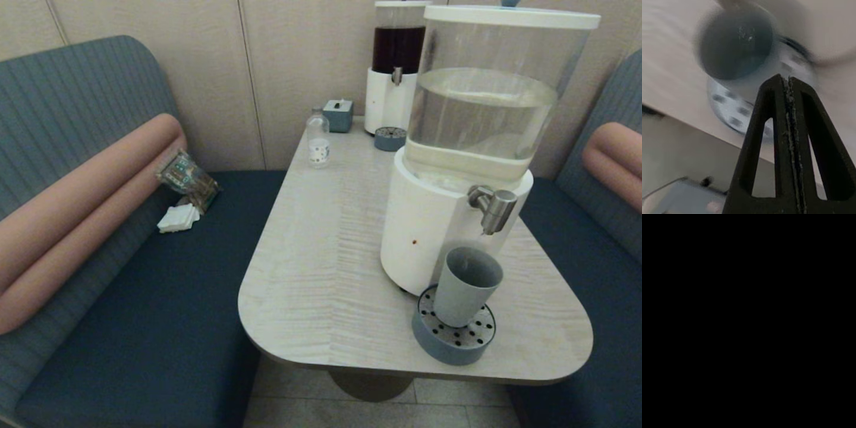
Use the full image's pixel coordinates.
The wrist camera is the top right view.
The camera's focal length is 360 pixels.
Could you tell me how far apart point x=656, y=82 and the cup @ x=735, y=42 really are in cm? 22.1 cm
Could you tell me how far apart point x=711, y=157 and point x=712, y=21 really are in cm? 93.3 cm
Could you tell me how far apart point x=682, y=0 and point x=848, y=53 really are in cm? 24.6 cm
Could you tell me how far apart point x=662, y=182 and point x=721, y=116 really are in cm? 89.5 cm
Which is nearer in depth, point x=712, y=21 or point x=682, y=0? point x=712, y=21
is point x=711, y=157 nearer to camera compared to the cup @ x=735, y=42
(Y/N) N
